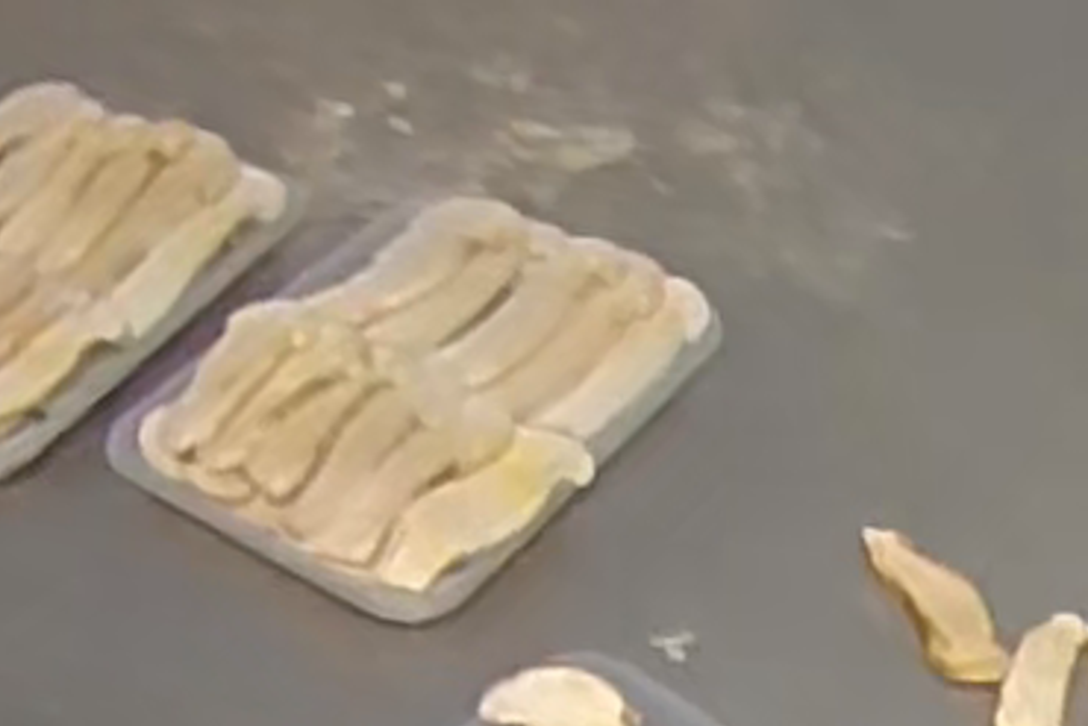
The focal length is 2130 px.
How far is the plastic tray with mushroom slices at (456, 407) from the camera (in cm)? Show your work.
Endpoints: (109, 459), (718, 328)
True size ≈ 20.7 cm
Size in pixels = sqrt((718 - 109)^2 + (459 - 328)^2) = 623 px
Depth = focal length * true size / size in pixels = 2130 * 20.7 / 623 = 70.8 cm
